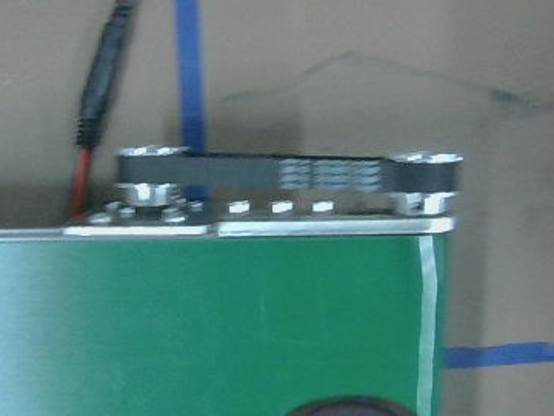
Q1. how far is it the surface at column 176, row 288 to the surface at column 548, row 142
[a] 167 mm
[b] 329 mm
A1. a

Q2. Which is closer: the surface at column 300, row 369, the surface at column 480, row 19?
[a] the surface at column 300, row 369
[b] the surface at column 480, row 19
A2. a

Q3. Which one is closer to the lens, the surface at column 176, row 288 or the surface at column 2, row 77, in this image?
[a] the surface at column 2, row 77
[b] the surface at column 176, row 288
A3. b

Q4. Compute the depth of the surface at column 548, row 142 in camera coordinates.
[a] 544 mm
[b] 293 mm
A4. b

